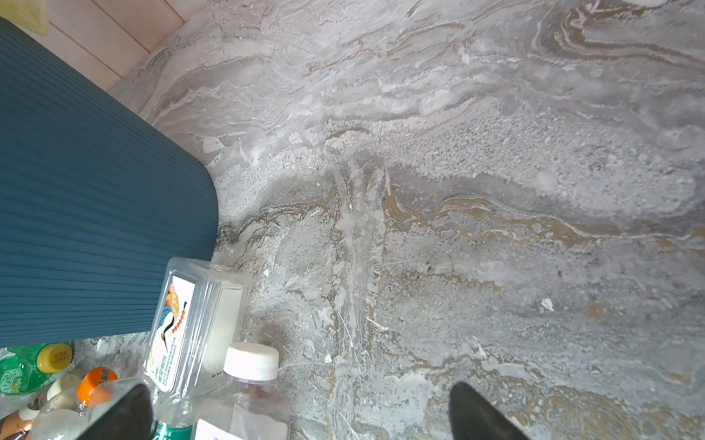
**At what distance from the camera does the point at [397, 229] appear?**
It's about 242 millimeters away.

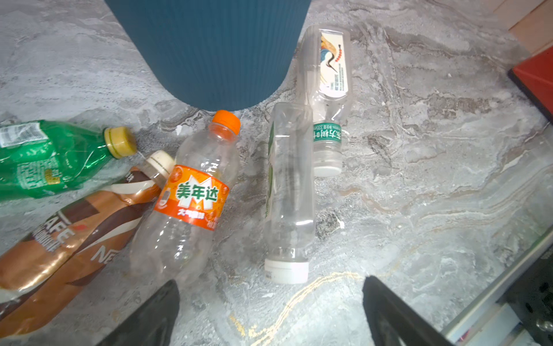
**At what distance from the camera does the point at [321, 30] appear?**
It's about 225 millimeters away.

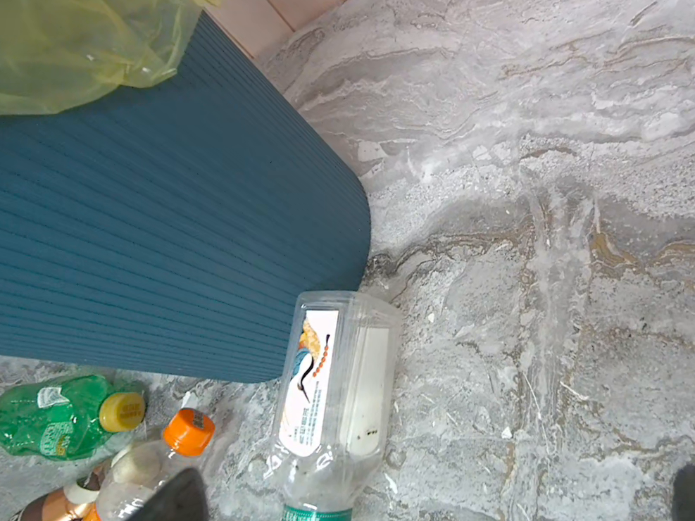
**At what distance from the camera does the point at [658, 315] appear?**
It's about 234 millimeters away.

